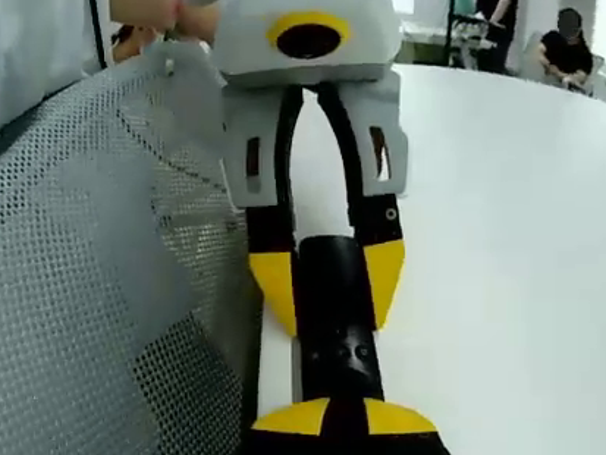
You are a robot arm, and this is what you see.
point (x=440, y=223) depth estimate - 8.7 in
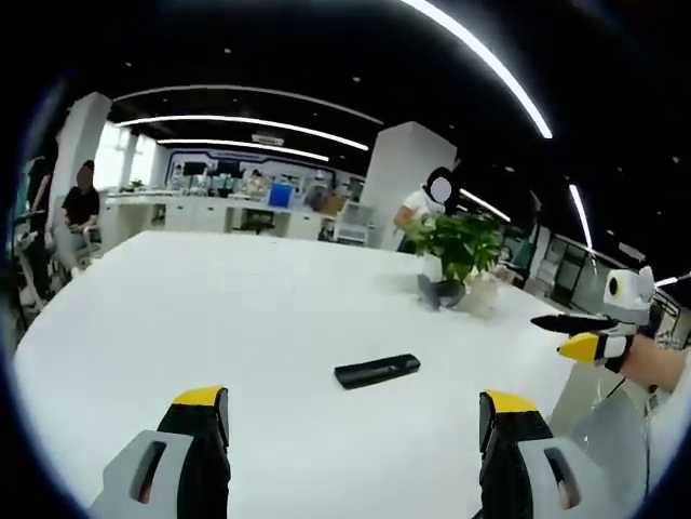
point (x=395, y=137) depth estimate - 113.6 in
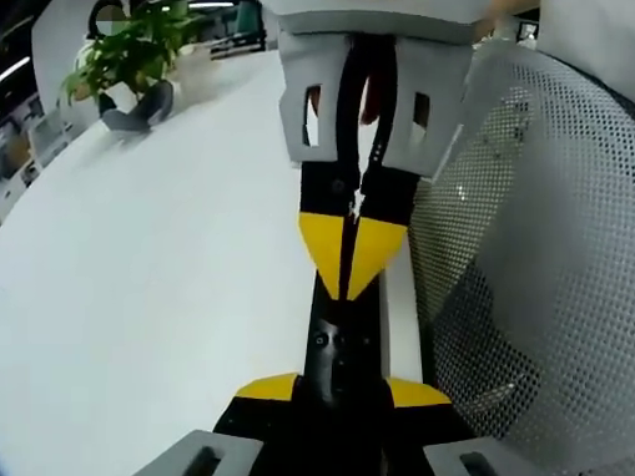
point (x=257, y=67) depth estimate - 29.6 in
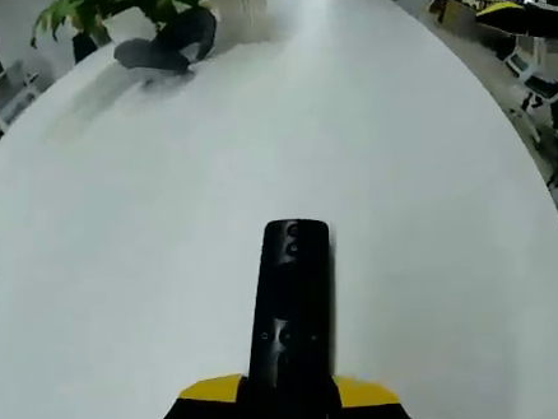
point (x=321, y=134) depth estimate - 8.8 in
